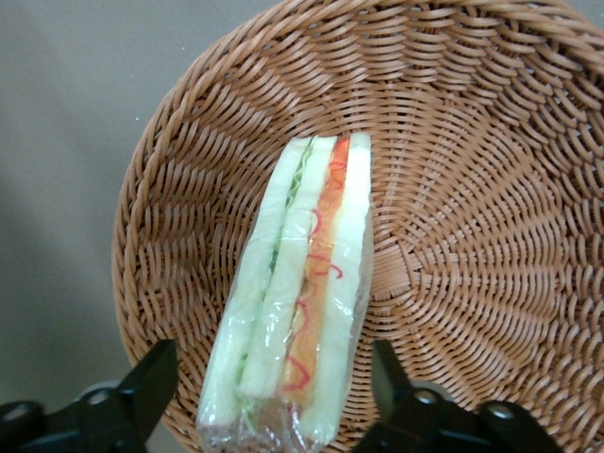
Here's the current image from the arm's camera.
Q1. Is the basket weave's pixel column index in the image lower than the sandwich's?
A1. no

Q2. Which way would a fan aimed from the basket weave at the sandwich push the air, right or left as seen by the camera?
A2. left

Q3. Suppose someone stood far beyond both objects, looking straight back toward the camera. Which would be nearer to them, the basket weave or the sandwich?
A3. the basket weave

